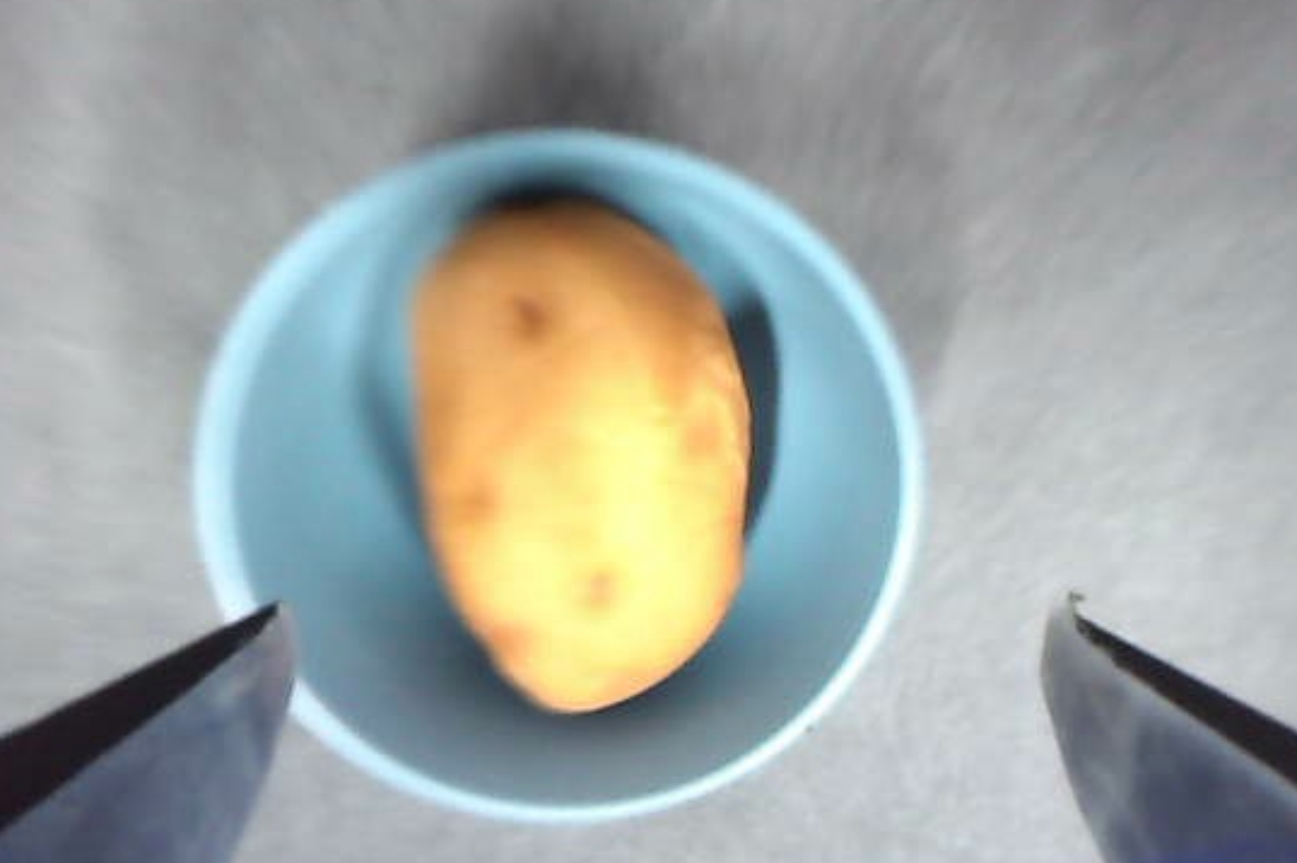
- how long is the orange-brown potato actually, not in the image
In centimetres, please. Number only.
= 9.3
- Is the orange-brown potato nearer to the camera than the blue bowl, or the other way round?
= orange-brown potato
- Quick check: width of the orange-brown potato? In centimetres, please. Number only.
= 5.9
